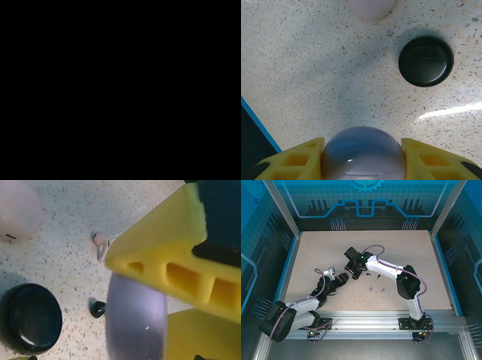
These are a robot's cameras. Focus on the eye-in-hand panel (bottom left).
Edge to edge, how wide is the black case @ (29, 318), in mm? 47 millimeters
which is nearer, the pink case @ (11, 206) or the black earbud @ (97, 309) The pink case
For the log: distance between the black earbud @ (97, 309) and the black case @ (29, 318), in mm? 93 millimeters
